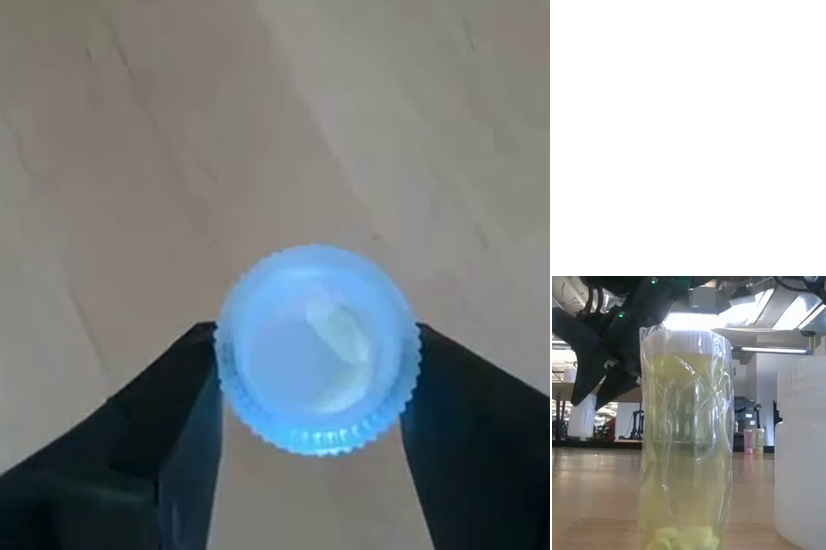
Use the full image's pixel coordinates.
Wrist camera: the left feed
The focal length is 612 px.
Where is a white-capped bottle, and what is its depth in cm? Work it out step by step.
Location: (320, 351)
Edge pixels: (317, 246), (317, 456)
Size in the image = 456 - 246 = 210 px
True size ≈ 3.1 cm
Distance from the camera = focal length · true size / size in the image = 612 · 3.1 / 210 = 9.0 cm
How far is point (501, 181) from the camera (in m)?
0.184
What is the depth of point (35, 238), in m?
0.200
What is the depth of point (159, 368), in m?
0.085
